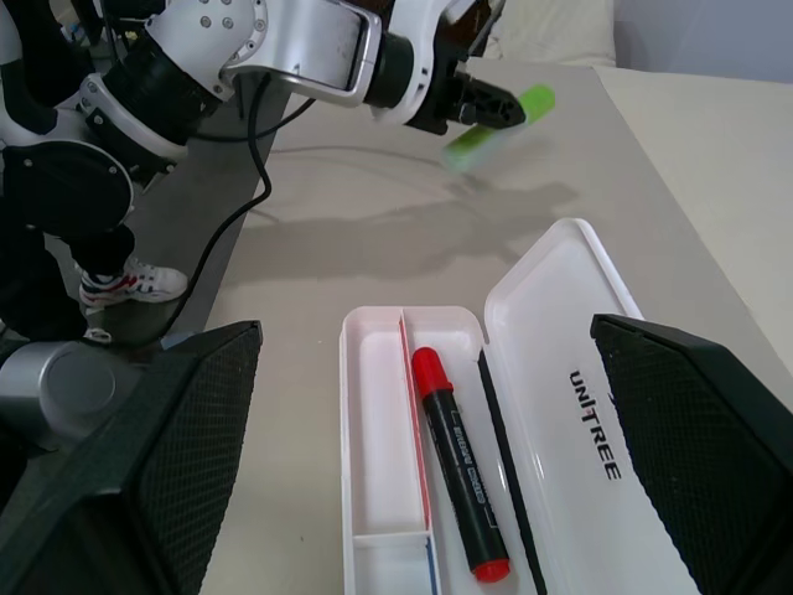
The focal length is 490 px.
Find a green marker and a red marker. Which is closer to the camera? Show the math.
Green marker: pixel (537, 102), depth ≈ 34.4 cm
Red marker: pixel (456, 454), depth ≈ 24.7 cm
Depths: 24.7 < 34.4
Closer to the camera: red marker
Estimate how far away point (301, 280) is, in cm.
34.4
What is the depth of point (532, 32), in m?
0.955
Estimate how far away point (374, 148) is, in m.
0.455
